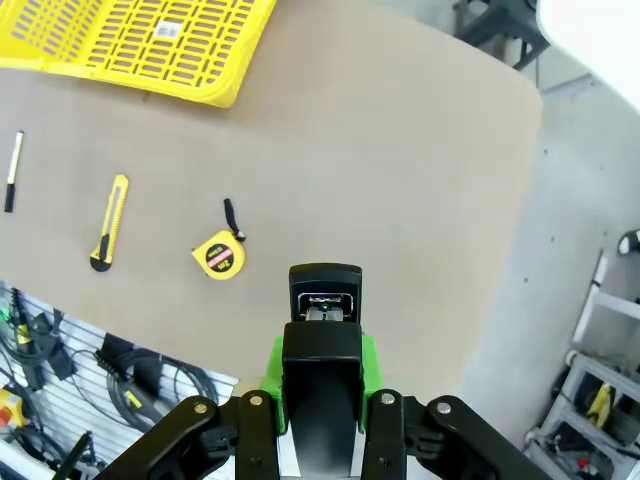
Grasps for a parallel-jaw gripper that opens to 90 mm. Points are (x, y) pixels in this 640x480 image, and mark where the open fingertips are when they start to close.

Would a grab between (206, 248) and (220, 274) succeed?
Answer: No

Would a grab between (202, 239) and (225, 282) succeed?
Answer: Yes

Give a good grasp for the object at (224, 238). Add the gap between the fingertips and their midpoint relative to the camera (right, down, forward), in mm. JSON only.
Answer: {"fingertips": [[209, 230], [236, 280]], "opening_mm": 78, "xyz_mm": [-131, 8, 481]}

